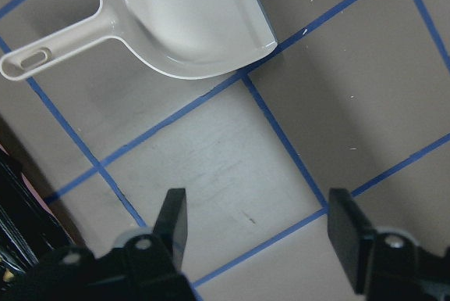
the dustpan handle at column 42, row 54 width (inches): 1
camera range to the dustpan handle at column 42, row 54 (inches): 15
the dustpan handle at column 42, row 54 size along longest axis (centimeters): 13
